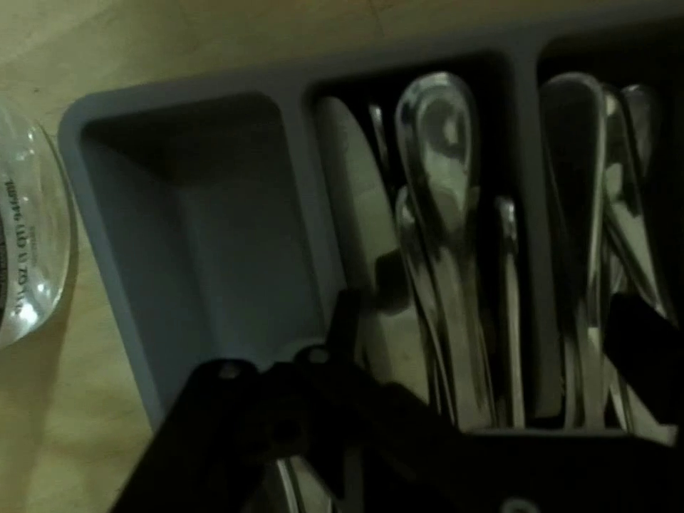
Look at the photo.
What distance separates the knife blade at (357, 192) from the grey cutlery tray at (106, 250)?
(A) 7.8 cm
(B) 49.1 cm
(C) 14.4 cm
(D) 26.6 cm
A
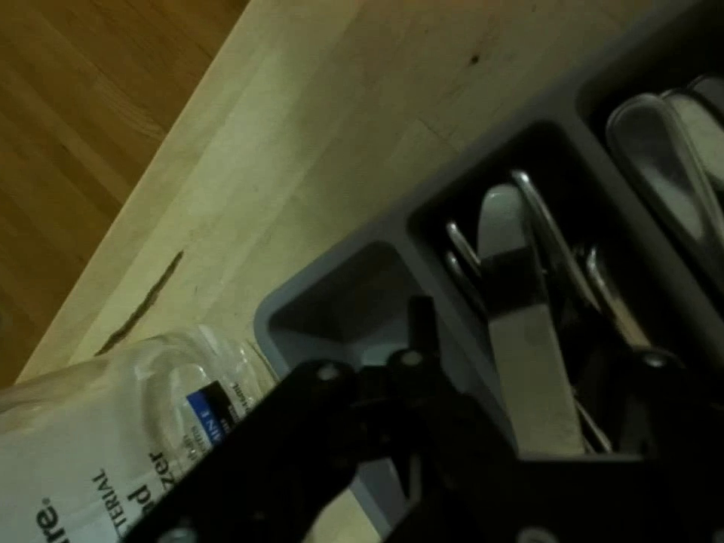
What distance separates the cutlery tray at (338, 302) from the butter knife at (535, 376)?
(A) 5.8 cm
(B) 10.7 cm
B
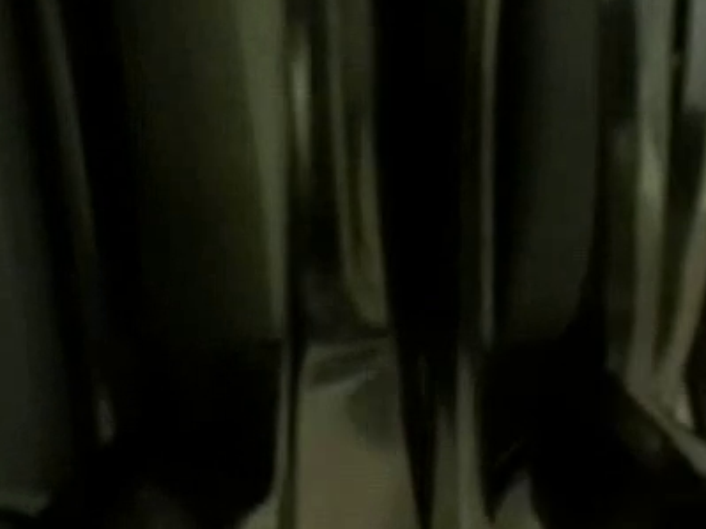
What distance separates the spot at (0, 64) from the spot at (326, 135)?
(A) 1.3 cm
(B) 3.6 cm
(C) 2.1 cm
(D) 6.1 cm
B
